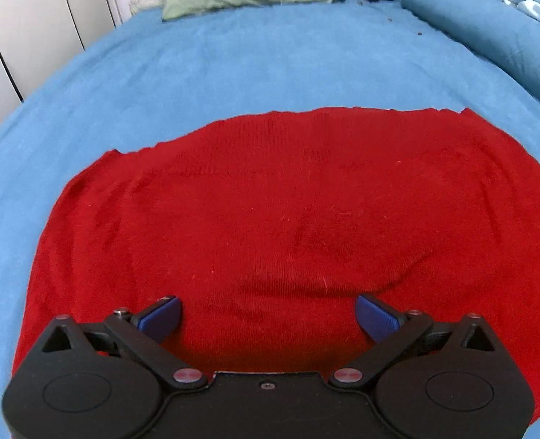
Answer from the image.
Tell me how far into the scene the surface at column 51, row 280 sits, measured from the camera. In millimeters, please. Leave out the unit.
143

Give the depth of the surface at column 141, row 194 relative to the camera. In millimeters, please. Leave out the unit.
180

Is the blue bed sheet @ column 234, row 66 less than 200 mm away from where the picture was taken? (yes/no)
No

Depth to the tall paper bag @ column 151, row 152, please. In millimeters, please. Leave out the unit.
Not found

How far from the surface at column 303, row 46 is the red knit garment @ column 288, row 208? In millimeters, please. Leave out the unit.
333

